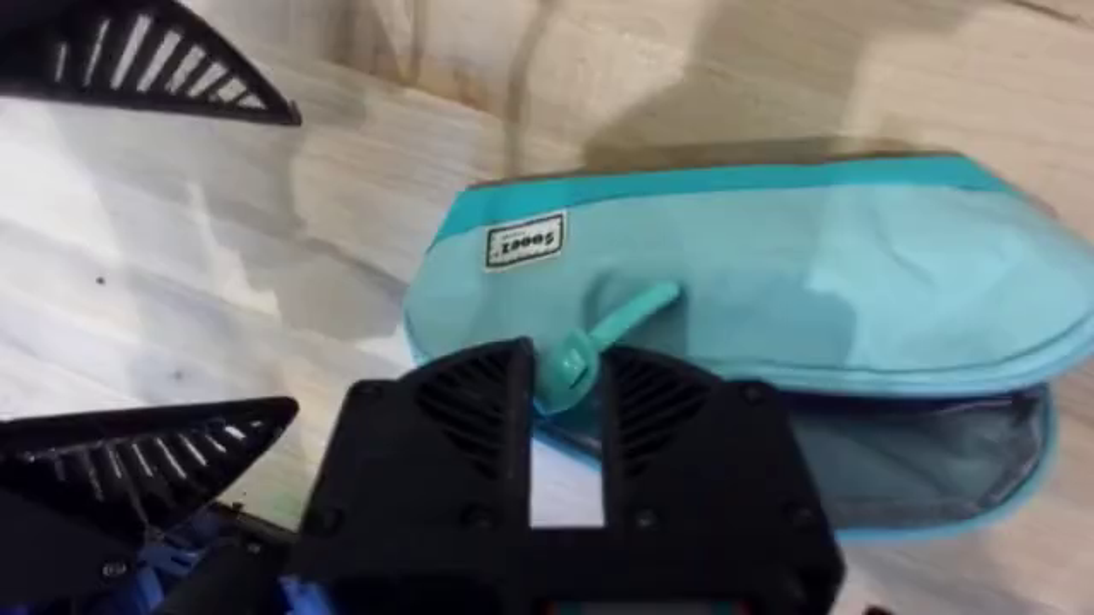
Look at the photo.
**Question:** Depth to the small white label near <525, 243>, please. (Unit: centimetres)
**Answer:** About 23 centimetres from the camera.

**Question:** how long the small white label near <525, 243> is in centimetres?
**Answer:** close to 3 centimetres

